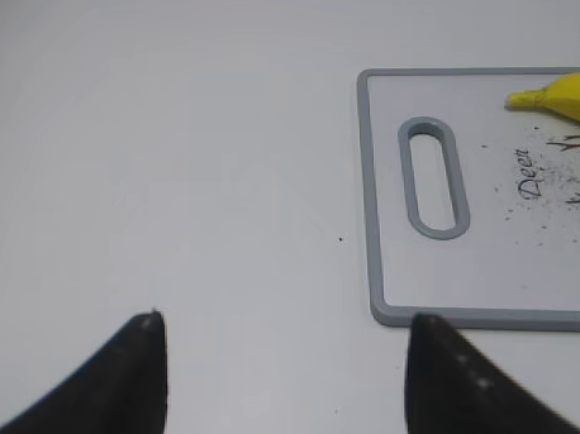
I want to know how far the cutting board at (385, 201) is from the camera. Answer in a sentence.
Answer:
The depth of the cutting board at (385, 201) is 42.5 centimetres.
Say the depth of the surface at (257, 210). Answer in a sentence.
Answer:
Relative to the camera, the surface at (257, 210) sits at a depth of 42.7 centimetres.
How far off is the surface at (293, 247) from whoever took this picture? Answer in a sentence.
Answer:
The surface at (293, 247) has a depth from the camera of 40.8 centimetres.
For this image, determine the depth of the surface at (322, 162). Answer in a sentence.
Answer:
Looking through the camera, the surface at (322, 162) is about 45.2 centimetres away.
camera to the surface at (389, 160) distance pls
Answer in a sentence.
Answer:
The depth at the surface at (389, 160) is 44.8 centimetres.
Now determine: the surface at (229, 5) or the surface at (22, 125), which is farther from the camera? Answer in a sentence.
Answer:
As for the surface at (229, 5) and the surface at (22, 125), the farther away is the surface at (229, 5).
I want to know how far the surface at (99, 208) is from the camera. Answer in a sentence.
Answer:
The surface at (99, 208) has a depth from the camera of 43.0 centimetres.
